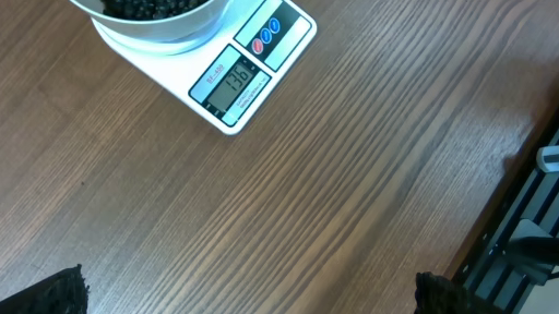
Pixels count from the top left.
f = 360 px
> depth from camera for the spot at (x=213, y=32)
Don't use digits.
thirteen inches
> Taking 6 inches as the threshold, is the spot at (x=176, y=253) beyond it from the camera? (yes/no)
yes
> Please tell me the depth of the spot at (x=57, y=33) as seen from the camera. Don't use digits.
fourteen inches
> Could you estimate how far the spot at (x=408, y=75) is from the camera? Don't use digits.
fifteen inches
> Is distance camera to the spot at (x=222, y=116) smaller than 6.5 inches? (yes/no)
no
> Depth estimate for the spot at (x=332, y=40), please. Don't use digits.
fifteen inches
